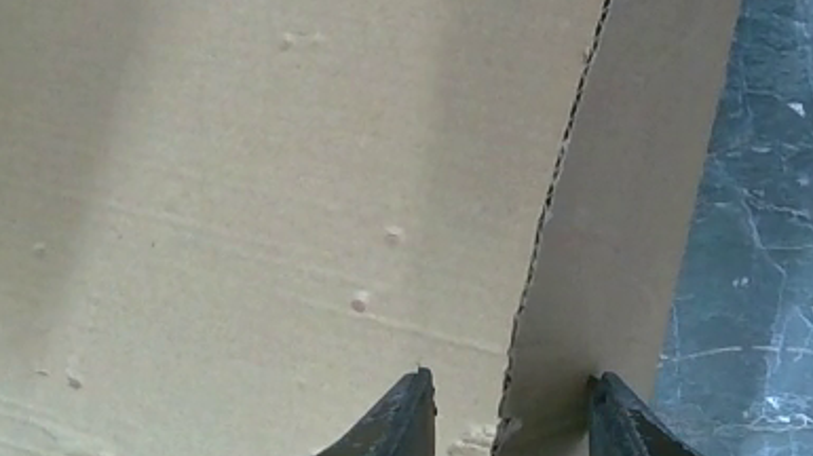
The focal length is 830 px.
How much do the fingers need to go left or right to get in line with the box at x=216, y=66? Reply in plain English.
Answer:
About 6.6 cm left.
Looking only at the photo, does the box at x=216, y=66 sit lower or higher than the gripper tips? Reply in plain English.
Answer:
The box at x=216, y=66 is higher in the photo.
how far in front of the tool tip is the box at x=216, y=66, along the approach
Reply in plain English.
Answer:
Still 7.7 cm.
